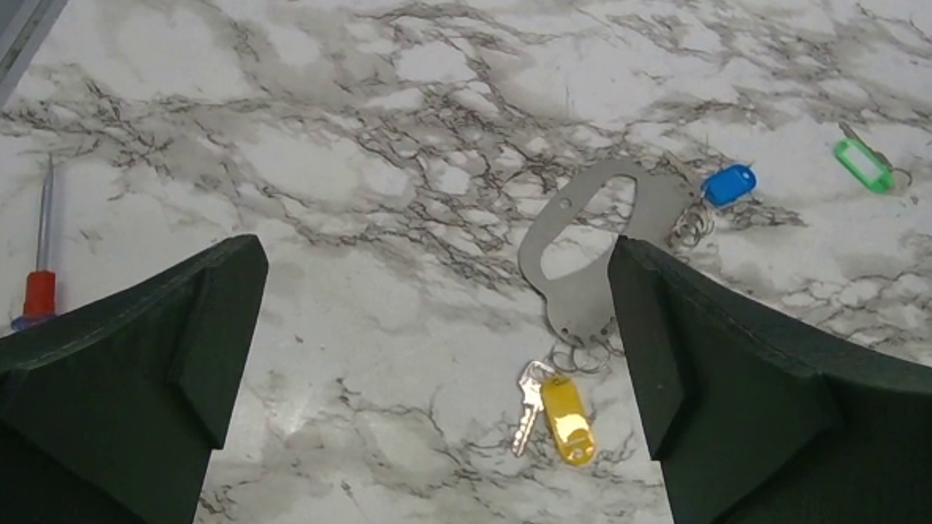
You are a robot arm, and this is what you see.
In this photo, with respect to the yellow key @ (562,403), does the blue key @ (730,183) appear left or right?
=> Right.
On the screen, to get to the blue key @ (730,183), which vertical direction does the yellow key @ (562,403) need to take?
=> Up.
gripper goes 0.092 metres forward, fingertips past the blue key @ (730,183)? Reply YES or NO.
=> NO.
